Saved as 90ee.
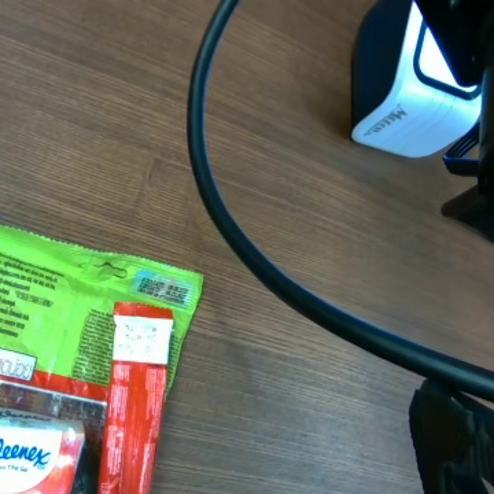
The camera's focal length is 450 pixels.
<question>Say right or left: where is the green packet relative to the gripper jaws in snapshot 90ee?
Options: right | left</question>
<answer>left</answer>
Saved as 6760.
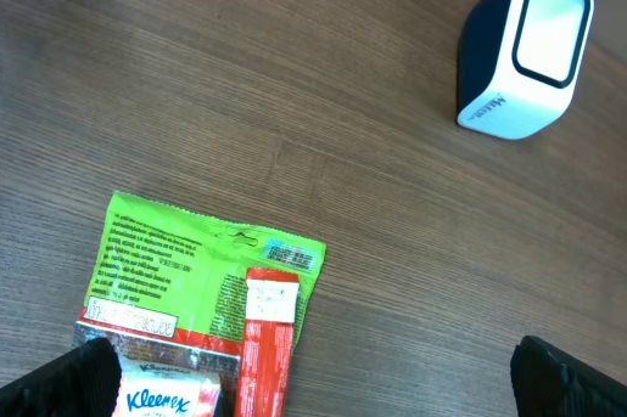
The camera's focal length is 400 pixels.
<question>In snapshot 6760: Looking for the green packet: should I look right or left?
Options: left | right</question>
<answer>left</answer>
